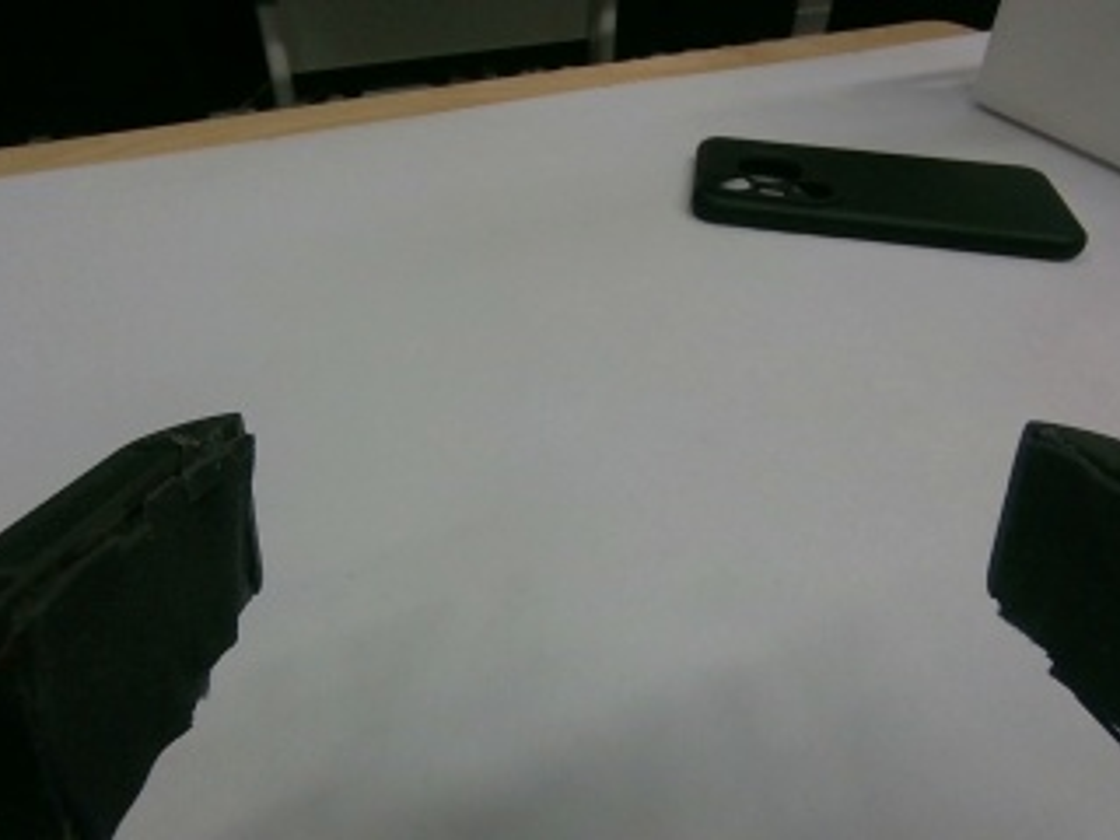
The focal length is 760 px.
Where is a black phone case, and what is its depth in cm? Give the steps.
Position in the image: (936, 201)
Opposite edges: (694, 177), (1074, 217)
Size in the image = √((1074 − 694)² + (217 − 177)²) = 382 px
Physical size ≈ 16.3 cm
Depth = focal length × physical size / size in the image = 760 × 16.3 / 382 = 32.4 cm
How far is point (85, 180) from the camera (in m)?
0.351
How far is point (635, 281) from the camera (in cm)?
29.5
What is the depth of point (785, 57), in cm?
58.2
